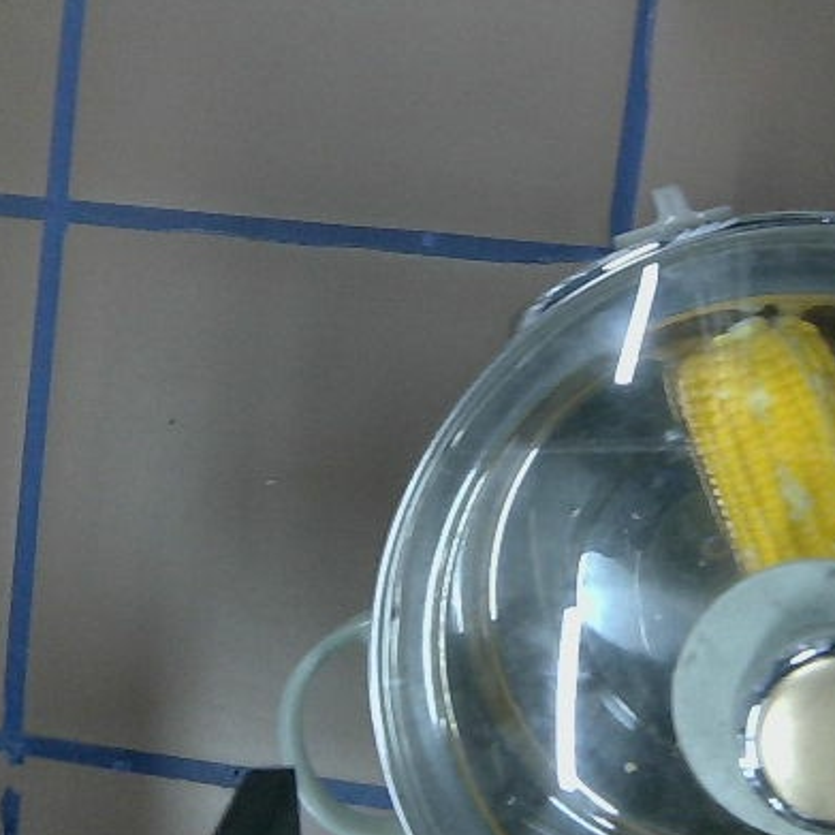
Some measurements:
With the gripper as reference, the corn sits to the right.
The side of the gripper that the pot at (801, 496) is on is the right.
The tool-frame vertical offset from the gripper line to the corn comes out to 5.1 centimetres up.
